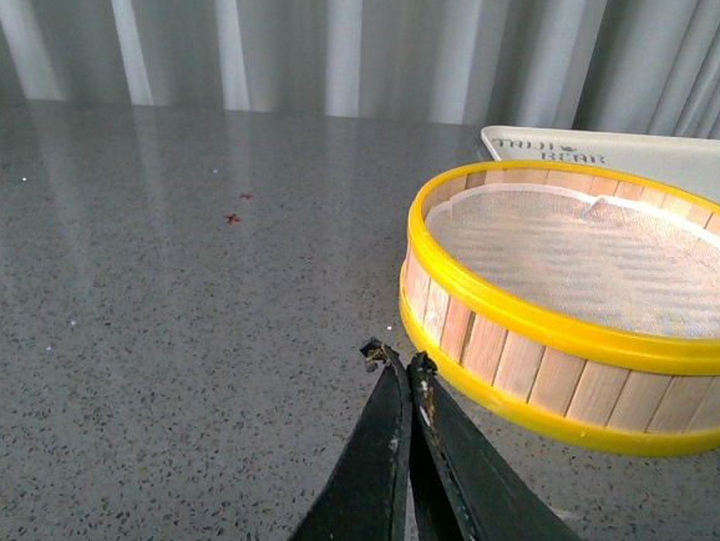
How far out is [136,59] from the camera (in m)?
0.671

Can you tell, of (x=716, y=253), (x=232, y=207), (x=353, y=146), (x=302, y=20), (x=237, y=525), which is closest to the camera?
(x=237, y=525)

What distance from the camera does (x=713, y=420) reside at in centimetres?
23.4

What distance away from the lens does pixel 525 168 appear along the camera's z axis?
0.391 meters

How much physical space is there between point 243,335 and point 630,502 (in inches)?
8.42

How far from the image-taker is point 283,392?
259 mm

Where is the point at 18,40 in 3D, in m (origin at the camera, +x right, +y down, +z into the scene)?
(-0.468, -0.315, 0.669)

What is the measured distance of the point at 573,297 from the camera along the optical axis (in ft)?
0.994

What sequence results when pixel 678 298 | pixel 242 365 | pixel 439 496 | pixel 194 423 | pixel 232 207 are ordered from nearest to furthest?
pixel 439 496 → pixel 194 423 → pixel 242 365 → pixel 678 298 → pixel 232 207

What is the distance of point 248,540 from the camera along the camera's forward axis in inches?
7.54

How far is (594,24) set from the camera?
2.134 feet

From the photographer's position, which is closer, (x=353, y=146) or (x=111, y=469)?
(x=111, y=469)

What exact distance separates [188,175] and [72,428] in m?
0.331

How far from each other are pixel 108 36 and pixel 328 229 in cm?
50.3

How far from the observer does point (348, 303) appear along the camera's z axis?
13.03 inches

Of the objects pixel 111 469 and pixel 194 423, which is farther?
pixel 194 423

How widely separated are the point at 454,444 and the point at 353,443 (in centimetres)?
1.5

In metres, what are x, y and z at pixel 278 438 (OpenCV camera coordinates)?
(-0.039, 0.079, 0.233)

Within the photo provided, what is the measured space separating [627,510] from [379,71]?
62.4 cm

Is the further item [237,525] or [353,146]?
[353,146]

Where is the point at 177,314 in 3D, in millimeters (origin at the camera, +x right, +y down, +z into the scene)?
(-115, 28, 310)

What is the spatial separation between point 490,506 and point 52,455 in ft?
0.739

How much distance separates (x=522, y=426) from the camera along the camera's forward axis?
0.250m
